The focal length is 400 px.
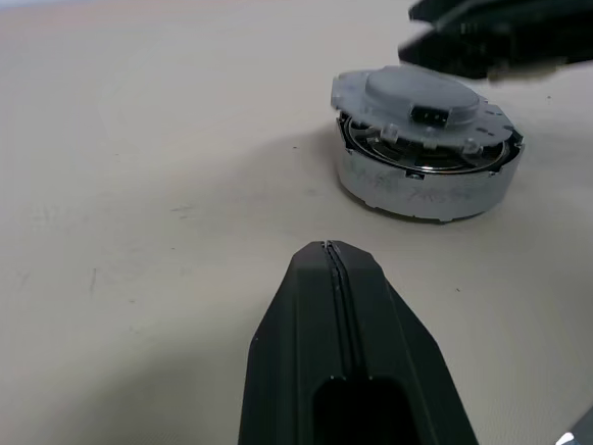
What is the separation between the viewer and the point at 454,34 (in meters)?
0.140

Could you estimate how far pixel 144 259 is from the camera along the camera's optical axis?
0.173 metres

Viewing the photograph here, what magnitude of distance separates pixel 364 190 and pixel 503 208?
2.79 inches

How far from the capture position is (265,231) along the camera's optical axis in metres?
0.188

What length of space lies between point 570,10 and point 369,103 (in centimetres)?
8.8

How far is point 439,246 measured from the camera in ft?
0.592

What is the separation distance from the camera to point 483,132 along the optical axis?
0.617ft

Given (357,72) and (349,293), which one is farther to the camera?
(357,72)

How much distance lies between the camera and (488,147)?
188 mm

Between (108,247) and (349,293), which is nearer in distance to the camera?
(349,293)

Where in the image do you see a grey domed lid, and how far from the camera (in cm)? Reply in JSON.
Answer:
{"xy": [418, 95], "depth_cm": 18.9}

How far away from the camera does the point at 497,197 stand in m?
0.193

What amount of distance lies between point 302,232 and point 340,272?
0.368 feet

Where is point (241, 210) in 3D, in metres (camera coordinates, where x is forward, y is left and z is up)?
(0.199, 0.027, 0.006)

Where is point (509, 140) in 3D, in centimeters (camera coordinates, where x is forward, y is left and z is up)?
(19.3, -10.3, 4.0)

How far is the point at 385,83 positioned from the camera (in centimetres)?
19.7

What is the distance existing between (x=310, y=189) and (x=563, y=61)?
0.120 m

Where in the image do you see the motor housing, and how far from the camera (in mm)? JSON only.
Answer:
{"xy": [423, 143], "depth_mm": 181}
